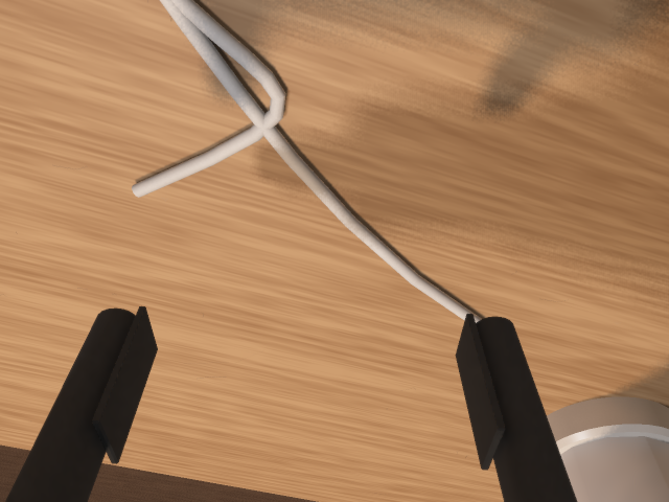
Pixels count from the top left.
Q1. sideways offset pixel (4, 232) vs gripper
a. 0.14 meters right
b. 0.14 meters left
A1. b

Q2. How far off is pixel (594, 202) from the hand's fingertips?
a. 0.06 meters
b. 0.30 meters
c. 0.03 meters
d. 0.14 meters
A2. d

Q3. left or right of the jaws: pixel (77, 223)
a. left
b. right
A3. a

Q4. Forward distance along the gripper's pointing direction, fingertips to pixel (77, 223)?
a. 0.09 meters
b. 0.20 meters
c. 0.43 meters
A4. a

